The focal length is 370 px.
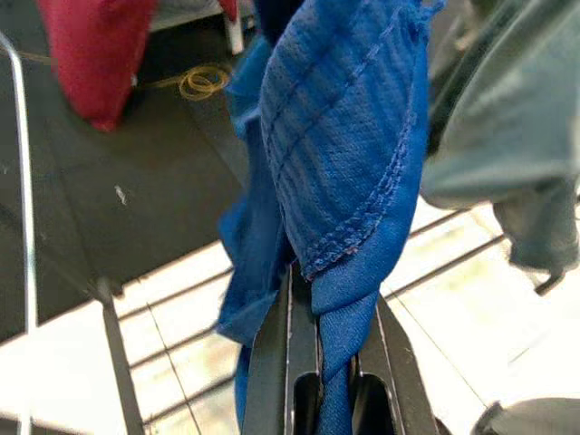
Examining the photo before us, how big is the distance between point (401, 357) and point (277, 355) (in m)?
0.02

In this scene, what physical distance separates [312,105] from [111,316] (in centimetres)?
86.8

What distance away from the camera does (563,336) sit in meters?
0.83

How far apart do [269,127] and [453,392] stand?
0.85 meters

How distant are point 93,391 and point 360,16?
2.930 feet

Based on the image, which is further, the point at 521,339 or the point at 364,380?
the point at 521,339

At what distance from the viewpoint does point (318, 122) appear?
0.07 metres

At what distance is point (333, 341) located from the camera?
71 mm

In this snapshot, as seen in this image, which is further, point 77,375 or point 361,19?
point 77,375

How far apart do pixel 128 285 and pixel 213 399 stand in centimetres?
33.0

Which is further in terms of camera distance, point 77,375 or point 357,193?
point 77,375

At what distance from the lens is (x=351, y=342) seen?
7.1 cm

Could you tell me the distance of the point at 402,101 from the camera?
0.226ft

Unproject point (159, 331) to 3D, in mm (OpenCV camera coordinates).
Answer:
(-293, 255, 804)

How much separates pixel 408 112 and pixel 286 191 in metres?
0.03

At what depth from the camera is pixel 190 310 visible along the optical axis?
83.4 centimetres

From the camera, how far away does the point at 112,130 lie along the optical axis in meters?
1.17

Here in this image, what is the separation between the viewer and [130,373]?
74.7 centimetres

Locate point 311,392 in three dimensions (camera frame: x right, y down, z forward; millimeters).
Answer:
(3, 33, 69)

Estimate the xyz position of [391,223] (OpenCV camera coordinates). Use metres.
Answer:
(0.019, 0.002, 0.071)

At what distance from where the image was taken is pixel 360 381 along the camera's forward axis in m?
0.07
